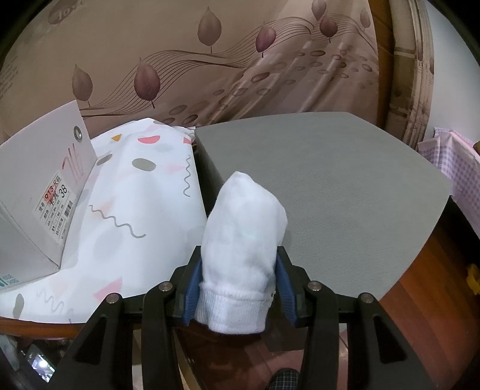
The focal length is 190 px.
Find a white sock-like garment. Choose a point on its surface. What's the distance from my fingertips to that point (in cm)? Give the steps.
Where the fingertips would meet: pixel (240, 254), depth ≈ 12.9 cm
White sock-like garment: pixel (245, 226), depth ≈ 9.7 cm
Forward = object depth - fingertip depth = 9.7 - 12.9 = -3.2 cm
Right of the fingertips ≈ 0.3 cm
Down from the fingertips ≈ -2.4 cm
Straight-line distance = √(forward² + right² + down²) = √((-3.2)² + 0.3² + (-2.4)²) = 4.0 cm
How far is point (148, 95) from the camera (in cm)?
32.0
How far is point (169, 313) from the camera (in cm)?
6.3
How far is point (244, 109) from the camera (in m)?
0.389
